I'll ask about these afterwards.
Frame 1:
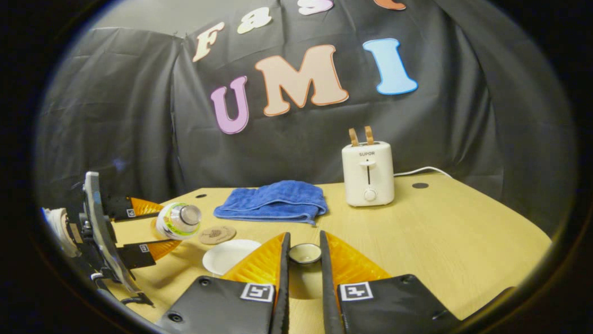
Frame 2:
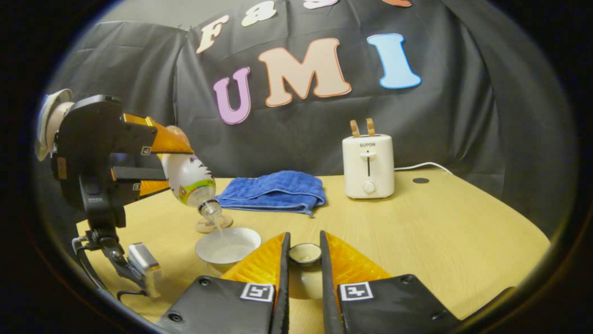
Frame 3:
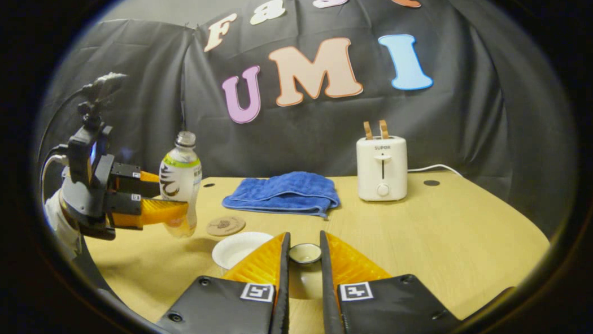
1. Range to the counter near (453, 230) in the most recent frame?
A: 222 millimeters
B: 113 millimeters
A
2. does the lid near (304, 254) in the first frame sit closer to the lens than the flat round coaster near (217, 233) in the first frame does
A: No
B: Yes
B
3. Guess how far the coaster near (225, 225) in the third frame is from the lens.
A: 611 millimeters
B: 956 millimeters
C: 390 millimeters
C
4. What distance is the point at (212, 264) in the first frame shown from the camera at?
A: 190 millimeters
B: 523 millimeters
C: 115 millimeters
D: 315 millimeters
A
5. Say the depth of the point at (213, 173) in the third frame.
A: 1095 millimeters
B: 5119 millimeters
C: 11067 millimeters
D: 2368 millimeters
A
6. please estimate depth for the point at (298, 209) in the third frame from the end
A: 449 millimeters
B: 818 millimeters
A
